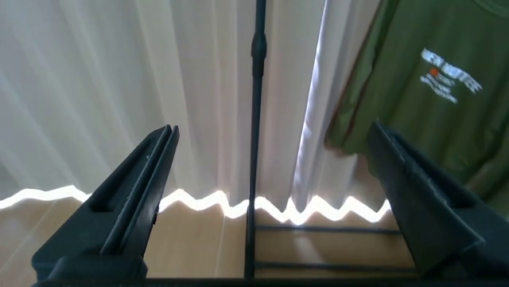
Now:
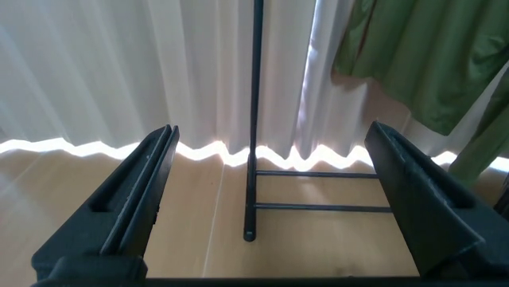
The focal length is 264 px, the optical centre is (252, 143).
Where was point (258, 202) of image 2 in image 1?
[256, 257]
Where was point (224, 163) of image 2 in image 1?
[225, 214]
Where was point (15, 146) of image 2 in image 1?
[28, 195]
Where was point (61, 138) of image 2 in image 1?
[72, 185]
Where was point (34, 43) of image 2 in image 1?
[51, 117]
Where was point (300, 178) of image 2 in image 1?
[295, 231]
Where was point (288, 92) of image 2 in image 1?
[284, 158]
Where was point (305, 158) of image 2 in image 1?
[300, 210]
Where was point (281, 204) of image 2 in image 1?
[277, 260]
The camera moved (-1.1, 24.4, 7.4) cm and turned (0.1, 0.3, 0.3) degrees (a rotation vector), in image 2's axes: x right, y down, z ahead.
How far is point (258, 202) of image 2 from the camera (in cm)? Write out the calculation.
In image 1: (256, 257)
Lens distortion: small
With the camera's turn undone = (256, 257) rotated by (-0.1, -0.3, -0.3) degrees = (255, 258)
Disparity in y = 258 - 202 = 56 px
Pixels from centre = 258 - 143 = 115 px
Depth = (focal length * move down - pixels from centre * move ahead) / disparity = (264 * 24.4 - 115 * 7.4) / 56 = (6441.6 - 851) / 56 = 5590.6 / 56 = 99.8 cm
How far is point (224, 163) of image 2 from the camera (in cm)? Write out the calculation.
In image 1: (225, 214)
Lens distortion: small
With the camera's turn undone = (225, 214) rotated by (-0.1, -0.3, -0.3) degrees = (224, 215)
Disparity in y = 215 - 163 = 52 px
Pixels from centre = 215 - 143 = 72 px
Depth = (focal length * move down - pixels from centre * move ahead) / disparity = (264 * 24.4 - 72 * 7.4) / 52 = (6441.6 - 532.8) / 52 = 5908.8 / 52 = 113.6 cm
